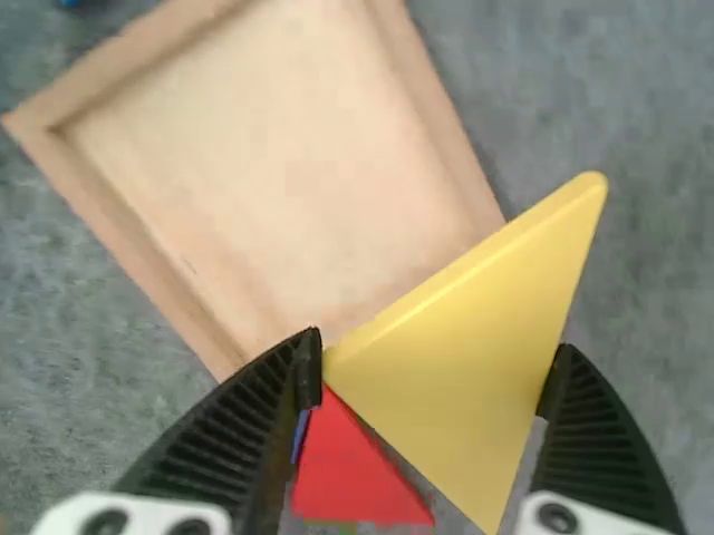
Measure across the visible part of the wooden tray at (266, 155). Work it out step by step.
Real span ≈ 12.2 cm
Edge pixels: (120, 262), (423, 49)
Span in pixels = √((423 − 120)² + (262 − 49)²) = 370 px
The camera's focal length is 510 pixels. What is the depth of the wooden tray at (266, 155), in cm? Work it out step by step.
Depth = focal length × real span / span in pixels = 510 × 12.2 / 370 = 16.8 cm
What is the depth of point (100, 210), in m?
0.169
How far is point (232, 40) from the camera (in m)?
0.157
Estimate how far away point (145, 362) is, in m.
0.203
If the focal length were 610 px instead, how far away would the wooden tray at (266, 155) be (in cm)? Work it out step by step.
Depth = focal length × real span / span in pixels = 610 × 12.2 / 370 = 20.1 cm
